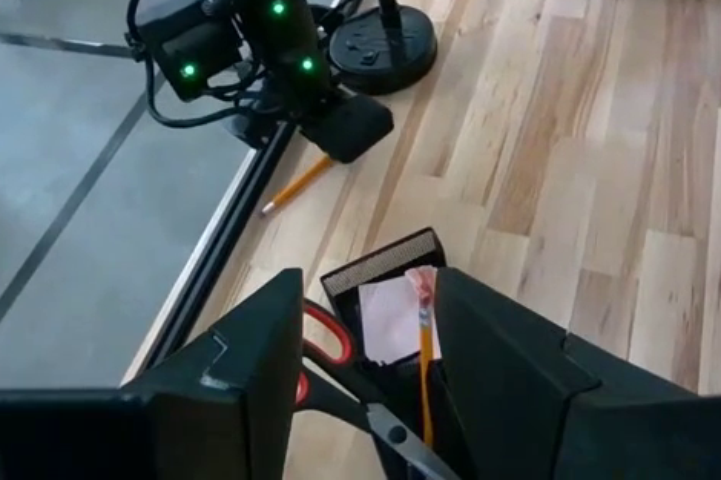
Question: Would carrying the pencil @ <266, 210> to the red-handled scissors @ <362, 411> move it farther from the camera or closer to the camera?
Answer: Closer

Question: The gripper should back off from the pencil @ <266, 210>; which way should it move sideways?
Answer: Right

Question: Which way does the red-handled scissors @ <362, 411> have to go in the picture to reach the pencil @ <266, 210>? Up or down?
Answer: Up

